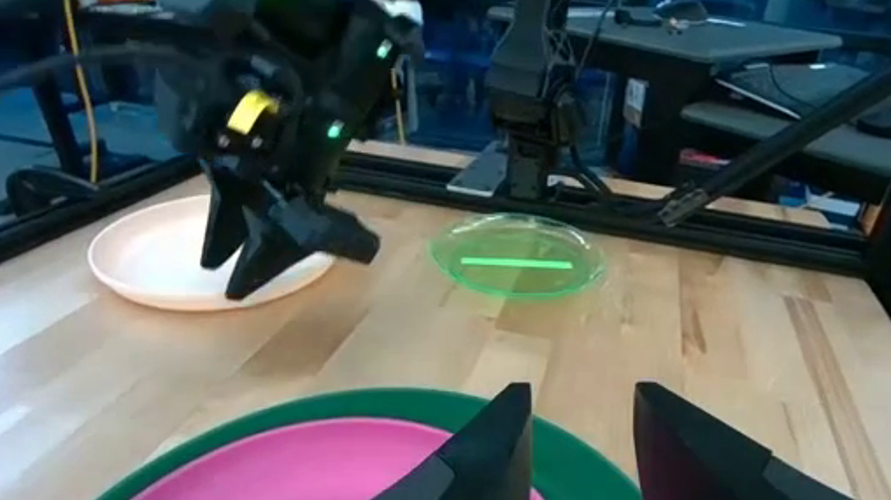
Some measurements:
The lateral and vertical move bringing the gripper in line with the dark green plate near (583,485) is two centimetres right and eleven centimetres down.
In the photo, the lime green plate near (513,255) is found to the left of the gripper.
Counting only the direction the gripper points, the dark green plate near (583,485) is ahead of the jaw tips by twelve centimetres.
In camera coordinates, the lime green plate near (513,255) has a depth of fifty-three centimetres.
